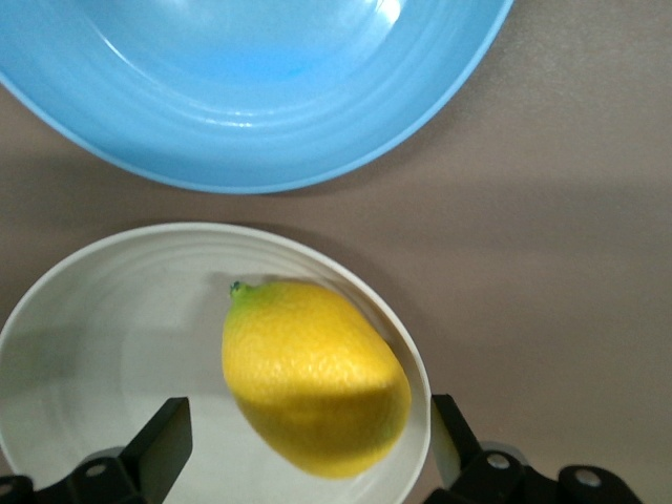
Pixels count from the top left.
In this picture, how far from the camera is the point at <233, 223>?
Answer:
17.9 centimetres
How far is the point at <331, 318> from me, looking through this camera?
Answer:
15.3 centimetres
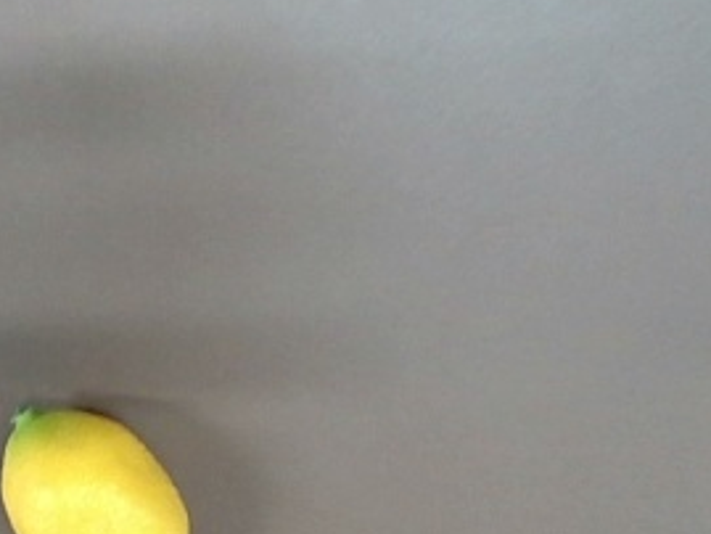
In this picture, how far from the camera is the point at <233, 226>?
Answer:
40.4 centimetres
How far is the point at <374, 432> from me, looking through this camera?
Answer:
42.9 centimetres
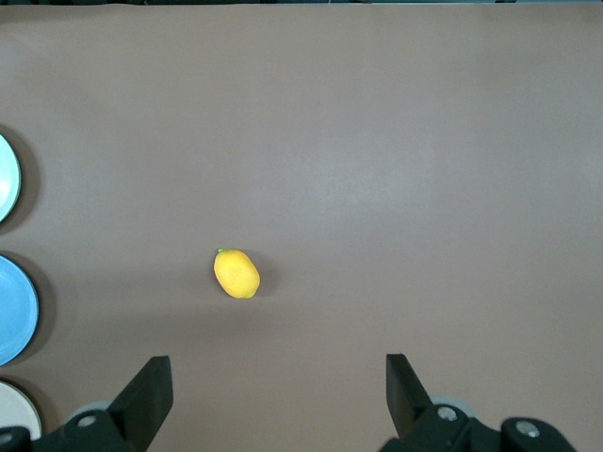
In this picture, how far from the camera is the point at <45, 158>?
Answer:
61.0 centimetres
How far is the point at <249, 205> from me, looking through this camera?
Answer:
62.1 centimetres
